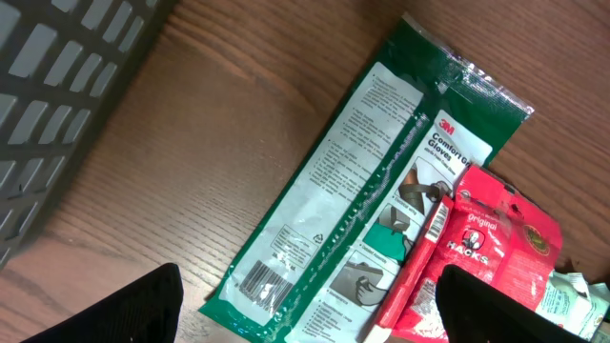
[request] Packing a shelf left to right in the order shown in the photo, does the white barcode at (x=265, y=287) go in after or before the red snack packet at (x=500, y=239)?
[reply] Before.
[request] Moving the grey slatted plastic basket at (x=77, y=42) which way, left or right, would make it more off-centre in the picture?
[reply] Left.
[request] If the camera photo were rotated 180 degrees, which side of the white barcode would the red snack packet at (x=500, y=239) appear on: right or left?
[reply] Left.
